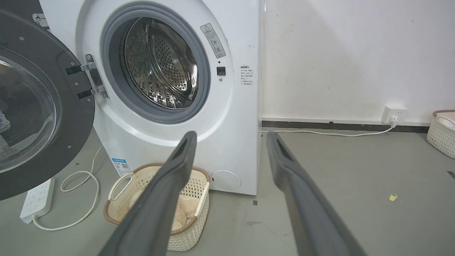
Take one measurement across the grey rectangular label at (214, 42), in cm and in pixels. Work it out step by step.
Physical size ~ 8.1 cm
Edge pixels: (205, 24), (222, 56)
Size in pixels = sqrt((222 - 205)**2 + (56 - 24)**2) = 36 px
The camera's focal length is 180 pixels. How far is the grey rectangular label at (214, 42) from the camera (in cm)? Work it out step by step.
Distance from the camera = focal length * physical size / size in pixels = 180 * 8.1 / 36 = 40.5 cm
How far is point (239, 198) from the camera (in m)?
0.675
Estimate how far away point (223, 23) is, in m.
0.379
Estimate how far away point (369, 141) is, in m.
0.893
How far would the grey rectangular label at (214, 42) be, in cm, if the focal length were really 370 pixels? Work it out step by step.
Distance from the camera = focal length * physical size / size in pixels = 370 * 8.1 / 36 = 83.2 cm
